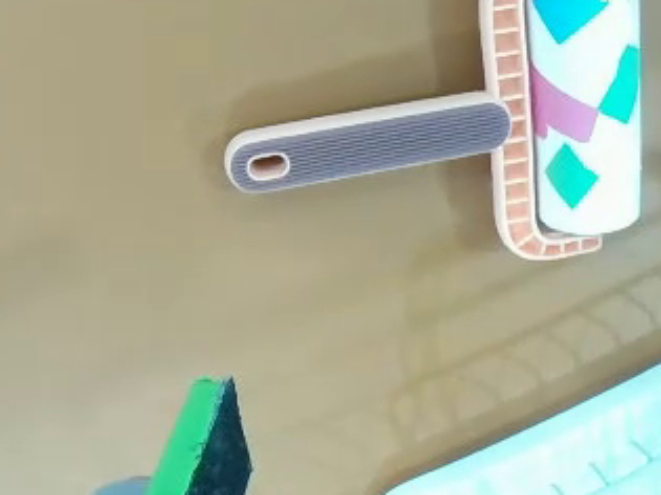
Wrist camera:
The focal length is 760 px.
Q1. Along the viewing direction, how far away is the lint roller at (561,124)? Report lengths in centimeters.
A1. ~28.5 cm

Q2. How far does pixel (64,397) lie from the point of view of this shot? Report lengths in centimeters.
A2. ~33.7 cm

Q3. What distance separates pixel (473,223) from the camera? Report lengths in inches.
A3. ~13.4 in

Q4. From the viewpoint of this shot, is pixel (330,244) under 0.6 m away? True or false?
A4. True

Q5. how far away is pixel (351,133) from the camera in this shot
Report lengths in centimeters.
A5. ~28.6 cm

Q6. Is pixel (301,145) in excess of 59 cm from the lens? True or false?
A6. False

